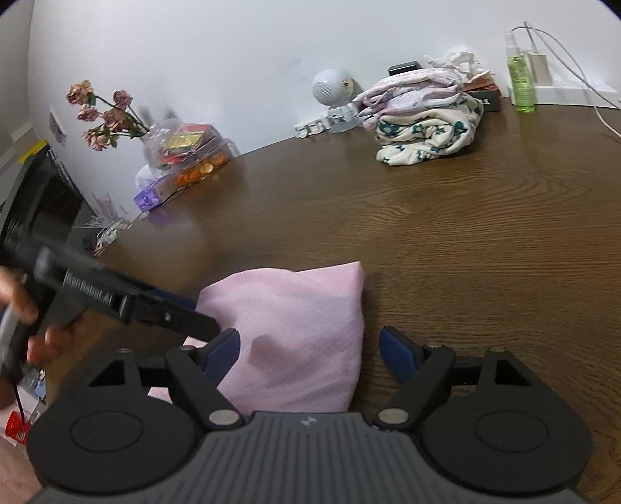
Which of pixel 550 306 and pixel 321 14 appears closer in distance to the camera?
pixel 550 306

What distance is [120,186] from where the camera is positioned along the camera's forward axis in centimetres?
161.0

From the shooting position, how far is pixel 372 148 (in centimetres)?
40.3

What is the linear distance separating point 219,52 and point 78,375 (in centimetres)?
78.4

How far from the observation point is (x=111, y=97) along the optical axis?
942 millimetres

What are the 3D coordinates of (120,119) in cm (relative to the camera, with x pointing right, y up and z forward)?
(-62.7, 47.2, 72.3)

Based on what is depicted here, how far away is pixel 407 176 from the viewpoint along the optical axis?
0.976 ft

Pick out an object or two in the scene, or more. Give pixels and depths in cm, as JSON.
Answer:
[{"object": "pink garment", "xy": [295, 330], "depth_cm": 16.7}, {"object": "white round speaker", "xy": [330, 87], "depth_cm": 48.6}, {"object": "green spray bottle", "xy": [522, 78], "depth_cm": 27.2}]

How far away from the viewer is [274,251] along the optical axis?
29.9 centimetres

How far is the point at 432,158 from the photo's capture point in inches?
11.81

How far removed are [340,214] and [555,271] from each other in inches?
8.30

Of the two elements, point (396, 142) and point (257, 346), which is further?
point (396, 142)

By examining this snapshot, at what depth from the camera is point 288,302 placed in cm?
18.2

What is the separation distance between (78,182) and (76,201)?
302.7 centimetres

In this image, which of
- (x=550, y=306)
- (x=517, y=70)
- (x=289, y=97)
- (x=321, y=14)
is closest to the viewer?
(x=550, y=306)

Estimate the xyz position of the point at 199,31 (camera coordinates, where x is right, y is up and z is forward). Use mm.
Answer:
(-303, 629, 563)

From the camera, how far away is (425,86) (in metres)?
0.25

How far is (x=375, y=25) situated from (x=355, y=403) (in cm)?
59.4
